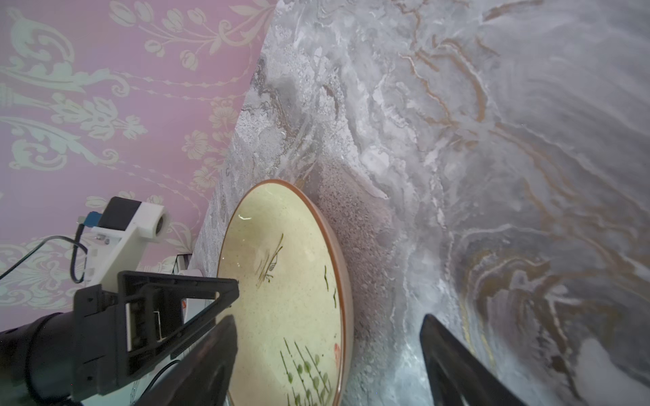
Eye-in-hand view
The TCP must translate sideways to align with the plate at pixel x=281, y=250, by four centimetres left.
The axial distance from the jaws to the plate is ten centimetres.
